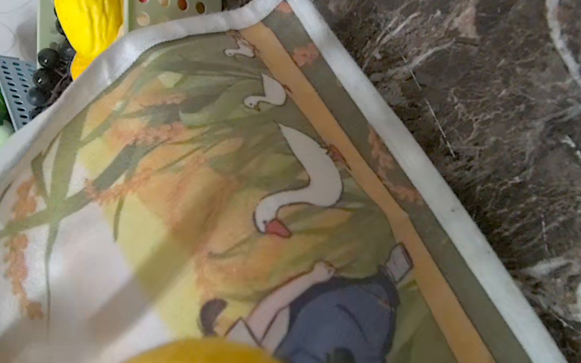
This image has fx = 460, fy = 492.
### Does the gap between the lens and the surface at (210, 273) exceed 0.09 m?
Yes

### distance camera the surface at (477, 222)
0.218 m

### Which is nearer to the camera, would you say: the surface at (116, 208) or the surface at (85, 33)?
The surface at (116, 208)

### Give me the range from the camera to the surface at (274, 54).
0.259 m

